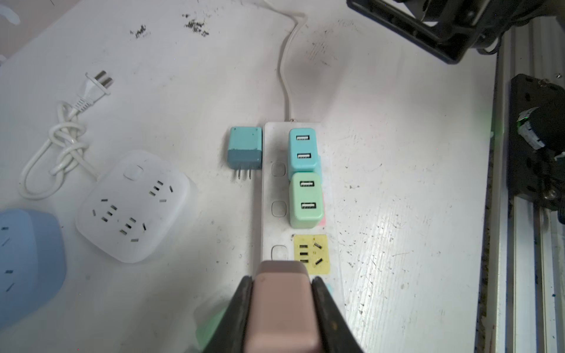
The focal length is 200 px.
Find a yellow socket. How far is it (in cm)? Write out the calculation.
Location: (312, 253)
Edges: (293, 255), (328, 254)
Apparent size = sqrt((328 - 293)**2 + (255 - 254)**2) = 35 px
True size ~ 3.4 cm
Depth = focal length * true size / apparent size = 200 * 3.4 / 35 = 19.4 cm
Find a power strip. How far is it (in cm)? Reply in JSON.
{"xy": [268, 189], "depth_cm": 21.5}
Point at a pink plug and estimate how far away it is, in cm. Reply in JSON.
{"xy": [283, 318], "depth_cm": 6.8}
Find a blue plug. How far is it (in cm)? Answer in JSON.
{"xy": [302, 149], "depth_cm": 18.1}
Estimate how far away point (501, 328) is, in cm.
20.3
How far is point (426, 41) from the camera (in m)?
0.124
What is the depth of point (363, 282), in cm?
21.4
